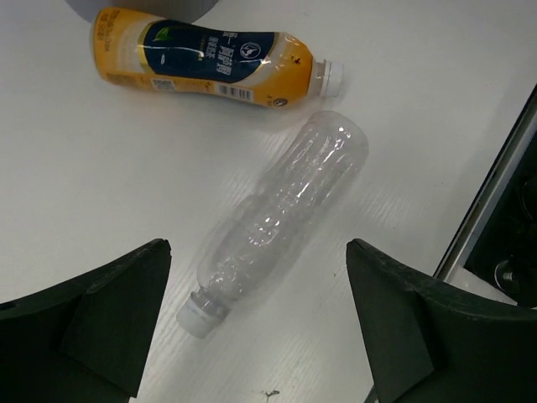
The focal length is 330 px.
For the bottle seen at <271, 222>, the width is 6.9 centimetres.
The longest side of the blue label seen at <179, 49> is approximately 9.9 centimetres.
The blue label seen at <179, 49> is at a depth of 27.0 centimetres.
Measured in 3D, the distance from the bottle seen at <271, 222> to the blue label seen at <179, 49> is 16.8 centimetres.
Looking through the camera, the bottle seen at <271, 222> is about 30.6 centimetres away.
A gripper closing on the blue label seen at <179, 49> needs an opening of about 4.1 centimetres.
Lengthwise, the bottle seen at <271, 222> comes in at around 24.0 centimetres.
